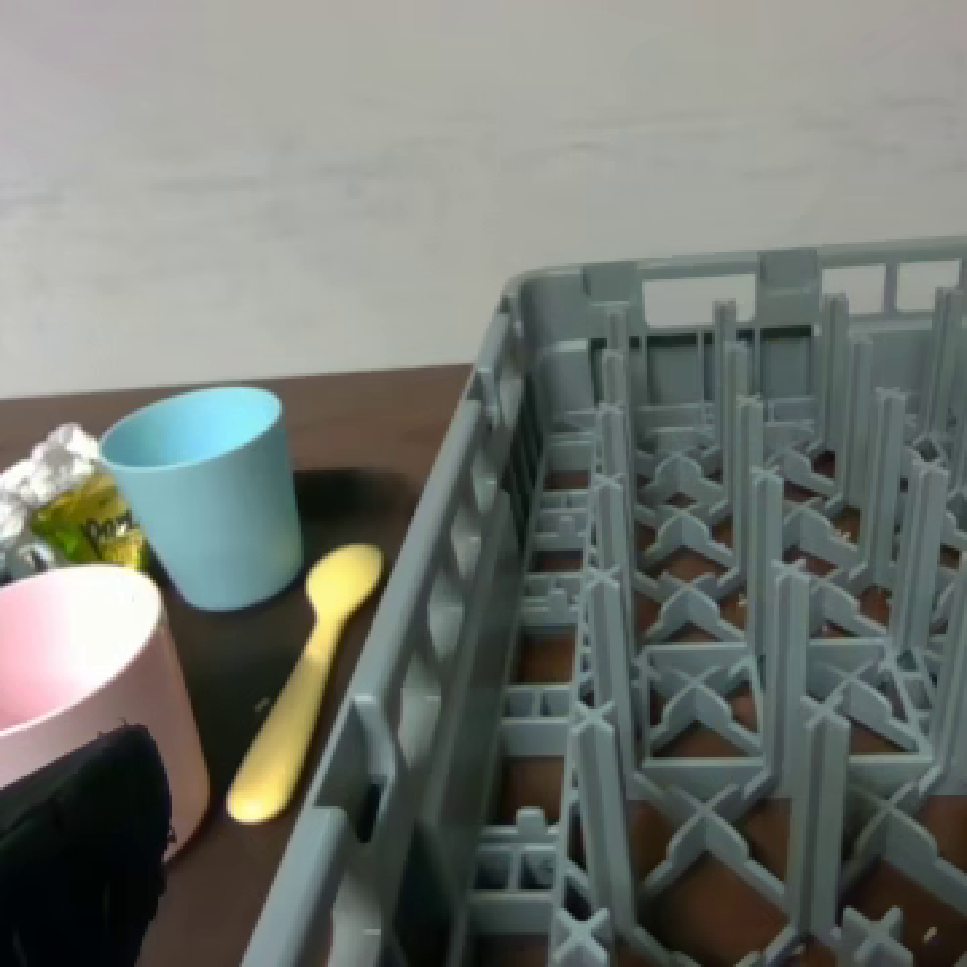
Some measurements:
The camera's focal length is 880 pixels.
The pink-and-white cup right or left of gripper? left
Is the gripper's fingertip position short of the pink-and-white cup after moving 10 cm forward? yep
